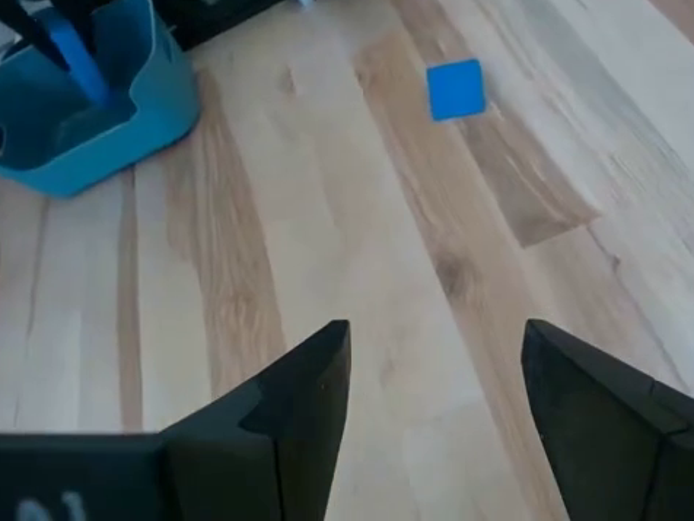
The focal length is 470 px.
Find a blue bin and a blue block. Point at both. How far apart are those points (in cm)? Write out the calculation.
Blue bin: at (54, 142), depth ≈ 38.4 cm
Blue block: at (455, 78), depth ≈ 27.2 cm
Offset in the image plane ≈ 31.5 cm
Depth offset = 38.4 − 27.2 = 11.2 cm
Straight-line distance = √(offset in the image plane² + depth offset²) = √(31.5² + 11.2²) = 33.4 cm
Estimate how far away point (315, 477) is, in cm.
8.0
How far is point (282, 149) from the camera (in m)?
0.311
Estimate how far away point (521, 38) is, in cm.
29.1
